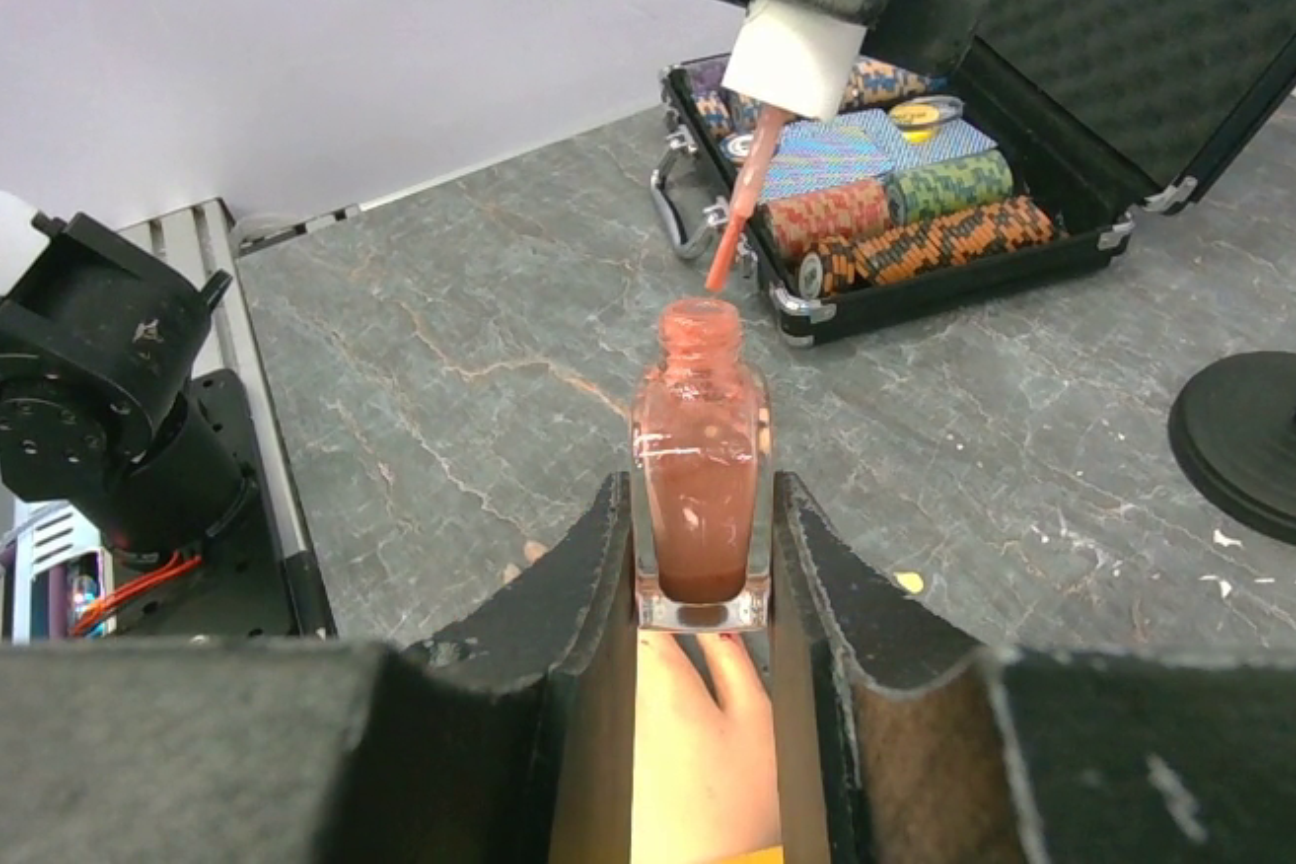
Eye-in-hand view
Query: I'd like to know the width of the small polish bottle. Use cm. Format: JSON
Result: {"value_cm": 1.9}
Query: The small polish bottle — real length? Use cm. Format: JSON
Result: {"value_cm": 4.8}
